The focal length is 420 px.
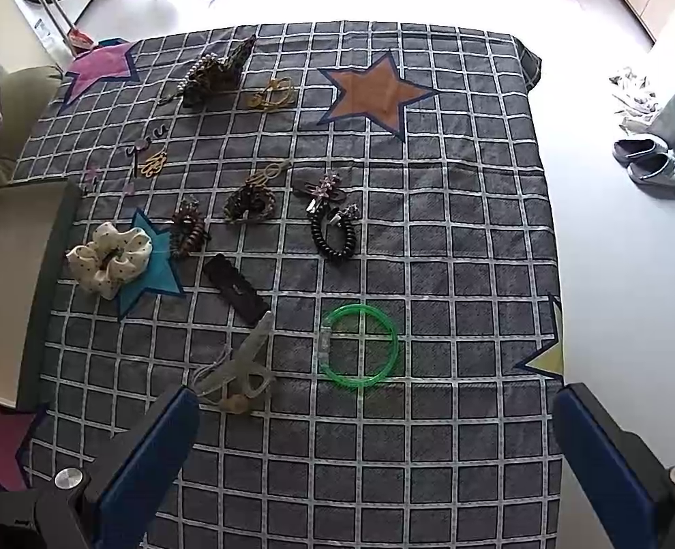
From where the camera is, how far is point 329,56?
52.8 centimetres

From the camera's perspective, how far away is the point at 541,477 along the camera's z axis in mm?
324

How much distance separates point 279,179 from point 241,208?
5.6 centimetres

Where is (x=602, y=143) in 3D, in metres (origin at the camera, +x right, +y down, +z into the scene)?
(0.832, -0.418, 1.092)

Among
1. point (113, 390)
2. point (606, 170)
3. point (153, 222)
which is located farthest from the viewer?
point (606, 170)

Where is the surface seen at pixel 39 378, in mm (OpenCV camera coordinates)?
(-361, 124, 400)

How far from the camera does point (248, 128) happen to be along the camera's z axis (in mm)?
489

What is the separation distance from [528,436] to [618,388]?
0.72 m

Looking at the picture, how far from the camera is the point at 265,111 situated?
19.59 inches

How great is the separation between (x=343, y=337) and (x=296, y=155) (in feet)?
0.71

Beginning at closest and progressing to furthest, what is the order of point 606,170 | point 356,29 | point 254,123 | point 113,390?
point 113,390
point 254,123
point 356,29
point 606,170

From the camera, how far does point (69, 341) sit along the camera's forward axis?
1.356 ft

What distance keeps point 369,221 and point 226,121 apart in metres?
0.23

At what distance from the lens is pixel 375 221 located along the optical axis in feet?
1.41

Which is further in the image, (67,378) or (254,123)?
(254,123)

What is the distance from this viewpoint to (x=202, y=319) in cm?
40.9

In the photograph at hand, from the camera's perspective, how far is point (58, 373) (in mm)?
401

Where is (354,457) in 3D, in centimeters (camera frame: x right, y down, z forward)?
(1.3, 16.5, 35.4)

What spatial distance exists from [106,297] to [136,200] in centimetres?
12.5

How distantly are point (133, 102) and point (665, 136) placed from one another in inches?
59.08

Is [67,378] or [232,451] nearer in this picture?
[232,451]

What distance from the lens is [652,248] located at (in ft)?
3.13

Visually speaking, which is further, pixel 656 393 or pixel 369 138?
pixel 656 393
